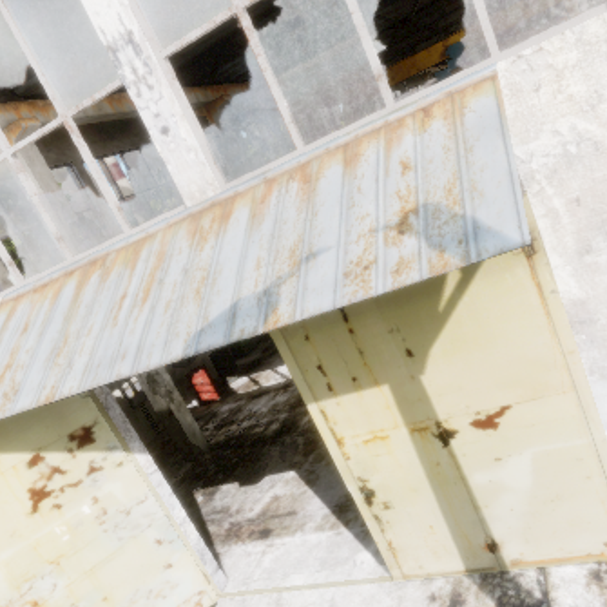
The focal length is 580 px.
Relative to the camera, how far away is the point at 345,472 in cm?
648

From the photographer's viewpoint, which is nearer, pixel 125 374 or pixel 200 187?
pixel 125 374

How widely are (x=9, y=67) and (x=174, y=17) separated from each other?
4272 millimetres

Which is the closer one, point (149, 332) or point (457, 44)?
point (149, 332)

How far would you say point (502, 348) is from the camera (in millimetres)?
5260

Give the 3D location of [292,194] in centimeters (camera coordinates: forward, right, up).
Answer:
(502, -7, 90)

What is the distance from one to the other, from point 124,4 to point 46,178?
7.64 meters

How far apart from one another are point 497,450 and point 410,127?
3.26 meters

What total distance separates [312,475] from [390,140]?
7.16 meters

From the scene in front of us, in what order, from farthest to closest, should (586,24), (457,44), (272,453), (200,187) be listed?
(457,44) > (272,453) > (200,187) > (586,24)

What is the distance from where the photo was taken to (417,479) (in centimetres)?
615

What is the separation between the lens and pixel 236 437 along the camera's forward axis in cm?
1367

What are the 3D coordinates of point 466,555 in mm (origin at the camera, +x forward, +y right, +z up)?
(6290, 1880, -2893)

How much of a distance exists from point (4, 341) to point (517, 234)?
5.56 metres

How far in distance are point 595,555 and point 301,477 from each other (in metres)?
5.66

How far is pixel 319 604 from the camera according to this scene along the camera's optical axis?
282 inches

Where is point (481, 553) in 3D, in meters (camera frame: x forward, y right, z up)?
(6.21, 2.02, -2.84)

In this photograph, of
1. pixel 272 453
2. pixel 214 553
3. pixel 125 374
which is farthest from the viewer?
pixel 272 453

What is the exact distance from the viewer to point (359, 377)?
234 inches

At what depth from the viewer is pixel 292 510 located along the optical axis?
950cm

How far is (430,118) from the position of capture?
4538 mm

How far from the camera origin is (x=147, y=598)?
25.1 ft

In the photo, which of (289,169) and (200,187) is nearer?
(289,169)
